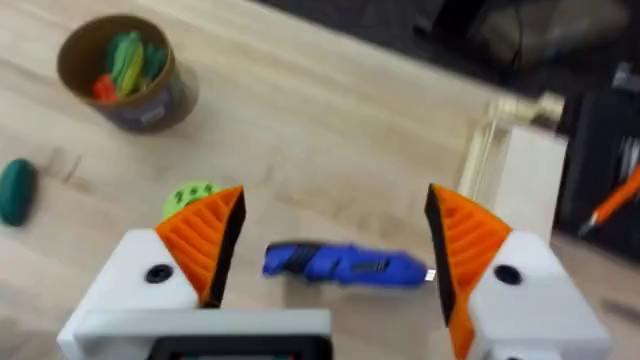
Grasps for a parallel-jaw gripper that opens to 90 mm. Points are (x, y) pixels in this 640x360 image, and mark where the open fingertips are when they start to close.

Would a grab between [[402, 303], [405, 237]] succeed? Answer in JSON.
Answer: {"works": false, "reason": "off_balance"}

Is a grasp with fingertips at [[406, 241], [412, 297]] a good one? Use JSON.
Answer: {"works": false, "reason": "off_balance"}

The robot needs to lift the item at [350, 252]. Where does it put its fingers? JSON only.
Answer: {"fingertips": [[343, 294], [344, 238]]}

